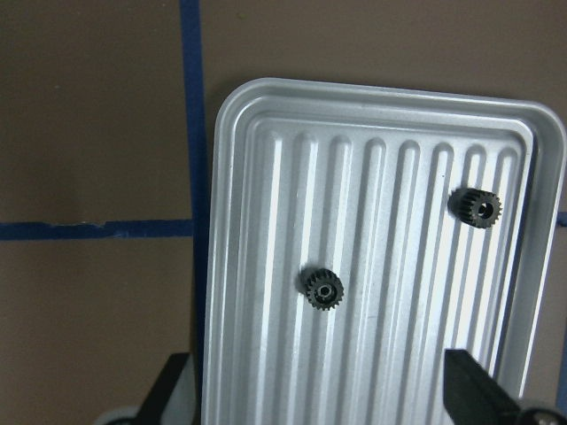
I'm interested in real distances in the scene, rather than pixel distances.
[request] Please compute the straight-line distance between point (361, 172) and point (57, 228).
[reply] About 17 centimeters
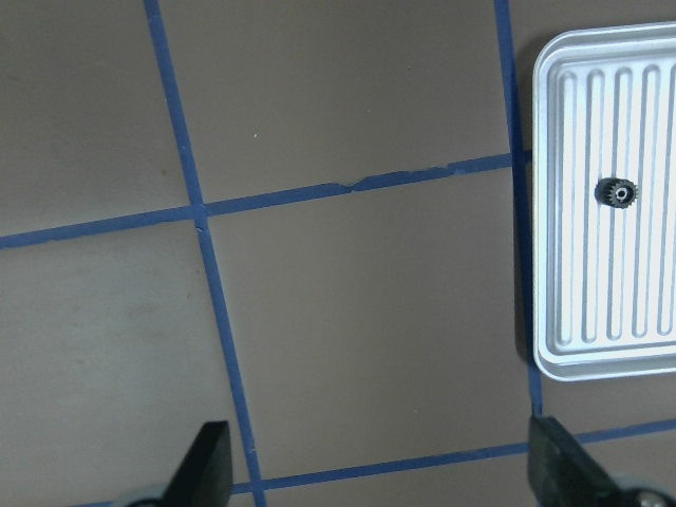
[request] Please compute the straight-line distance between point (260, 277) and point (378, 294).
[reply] About 9 centimeters
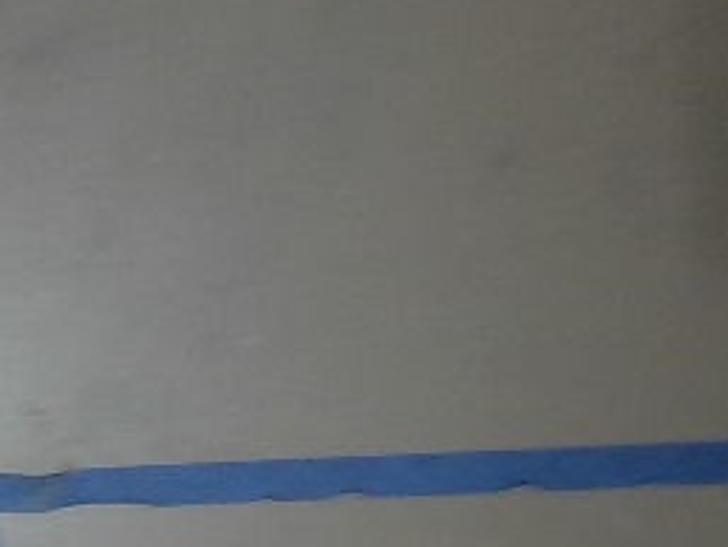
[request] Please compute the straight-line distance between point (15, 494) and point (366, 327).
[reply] About 9 centimeters
